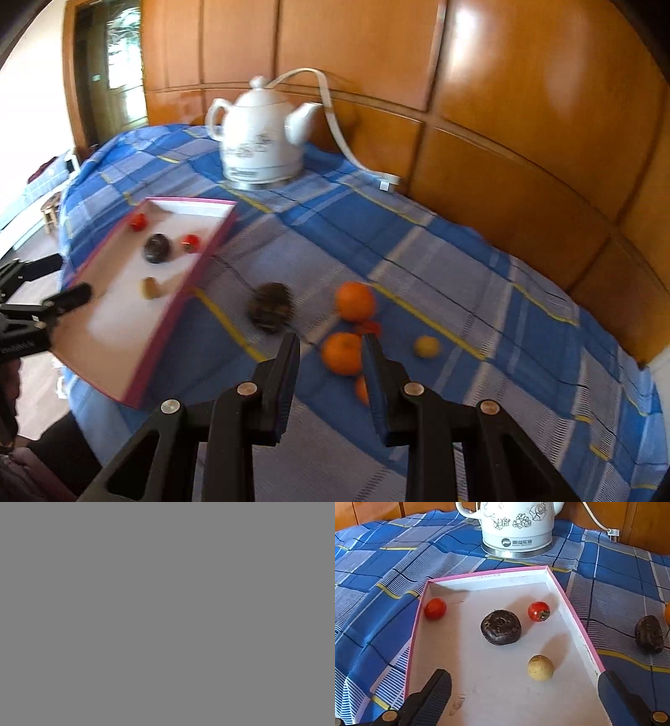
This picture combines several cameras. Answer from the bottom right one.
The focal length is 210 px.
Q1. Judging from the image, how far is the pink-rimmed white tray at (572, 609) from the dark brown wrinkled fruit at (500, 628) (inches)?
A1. approx. 3.4 inches

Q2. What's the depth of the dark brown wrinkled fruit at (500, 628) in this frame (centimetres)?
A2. approx. 23.6 centimetres

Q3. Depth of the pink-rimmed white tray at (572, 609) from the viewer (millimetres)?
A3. approx. 252 millimetres

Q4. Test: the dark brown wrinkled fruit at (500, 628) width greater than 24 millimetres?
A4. yes

